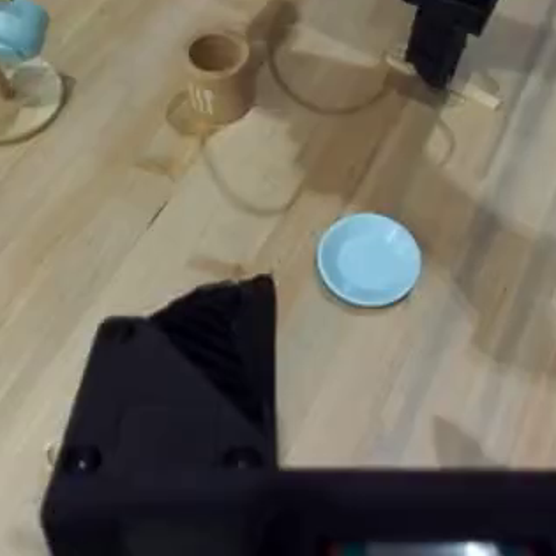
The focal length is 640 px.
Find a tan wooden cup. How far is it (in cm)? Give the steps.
Location: (219, 85)
Endpoints: (218, 32), (221, 124)
Apparent size = sqrt((221 - 218)^2 + (124 - 32)^2) = 92 px
True size ≈ 7.7 cm
Distance from the camera = focal length * true size / apparent size = 640 * 7.7 / 92 = 53.6 cm
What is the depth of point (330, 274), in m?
0.49
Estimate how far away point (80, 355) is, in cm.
47.1
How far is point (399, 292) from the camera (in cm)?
48.0
